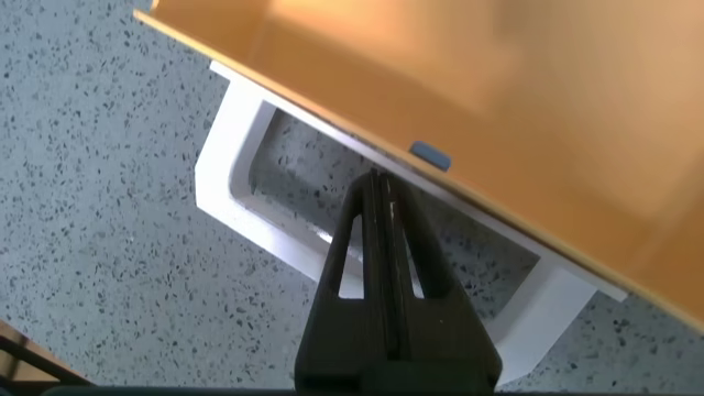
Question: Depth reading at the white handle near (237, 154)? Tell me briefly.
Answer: Roughly 137 millimeters from the viewpoint.

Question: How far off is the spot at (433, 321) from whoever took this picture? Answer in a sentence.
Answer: It's roughly 72 millimeters from the lens.

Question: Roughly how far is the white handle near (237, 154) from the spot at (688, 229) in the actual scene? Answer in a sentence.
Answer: I get 174 millimeters.

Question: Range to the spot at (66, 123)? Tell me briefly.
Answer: 193 millimeters, roughly.

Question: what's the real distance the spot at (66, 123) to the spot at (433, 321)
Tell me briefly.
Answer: Around 220 millimeters.

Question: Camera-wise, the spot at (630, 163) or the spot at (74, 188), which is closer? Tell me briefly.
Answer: The spot at (630, 163), by the look of it.

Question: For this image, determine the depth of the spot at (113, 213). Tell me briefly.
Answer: About 194 millimeters.

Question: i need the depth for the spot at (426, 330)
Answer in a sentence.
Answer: Its depth is about 70 millimeters.

